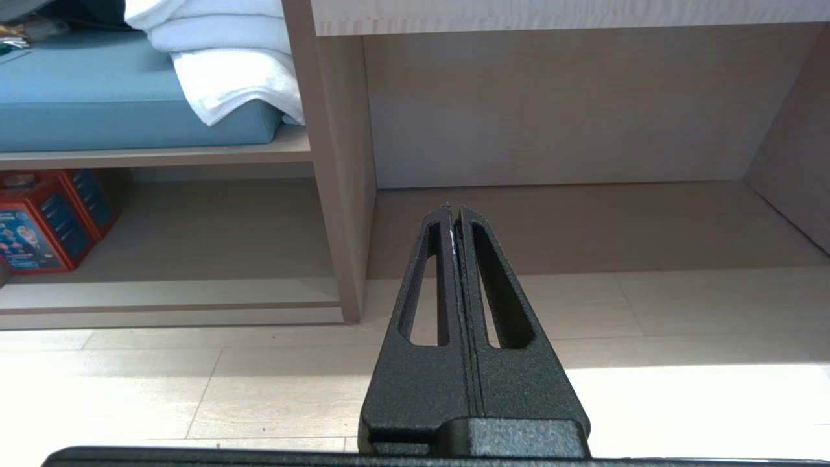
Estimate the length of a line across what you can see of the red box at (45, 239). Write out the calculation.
Physical size: about 21.1 cm
Edges: (42, 180), (48, 272)
Apparent size = sqrt((48 - 42)^2 + (272 - 180)^2) = 92 px
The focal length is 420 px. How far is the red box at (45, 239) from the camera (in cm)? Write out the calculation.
Depth = focal length * physical size / apparent size = 420 * 21.1 / 92 = 96.3 cm
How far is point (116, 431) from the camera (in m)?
0.760
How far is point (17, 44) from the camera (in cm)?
79.6
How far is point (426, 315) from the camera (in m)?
0.884
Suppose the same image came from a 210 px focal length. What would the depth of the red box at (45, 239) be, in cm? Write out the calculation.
Depth = focal length * physical size / apparent size = 210 * 21.1 / 92 = 48.2 cm
